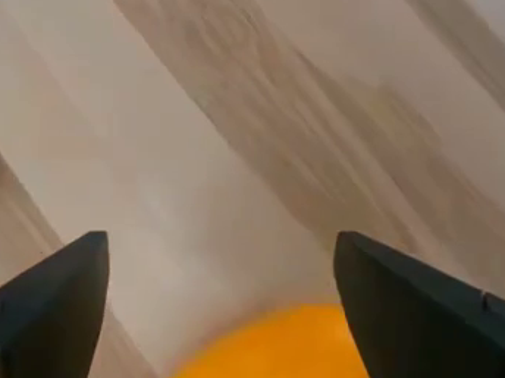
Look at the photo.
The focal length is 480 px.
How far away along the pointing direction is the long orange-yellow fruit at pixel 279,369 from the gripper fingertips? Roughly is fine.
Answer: Depth-wise, along the approach, the long orange-yellow fruit at pixel 279,369 lies in front of the fingers by 26 millimetres.
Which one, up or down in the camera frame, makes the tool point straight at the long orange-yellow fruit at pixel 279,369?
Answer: In the wrist camera image, pointing straight at the long orange-yellow fruit at pixel 279,369 requires the gripper to move down.
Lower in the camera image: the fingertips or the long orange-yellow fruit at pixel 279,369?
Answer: The long orange-yellow fruit at pixel 279,369 is lower in the camera image.
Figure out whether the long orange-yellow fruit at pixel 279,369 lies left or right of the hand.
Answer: The long orange-yellow fruit at pixel 279,369 is positioned to the gripper's right.
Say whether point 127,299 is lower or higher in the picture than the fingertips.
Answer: In the picture, point 127,299 appears lower than the fingertips.
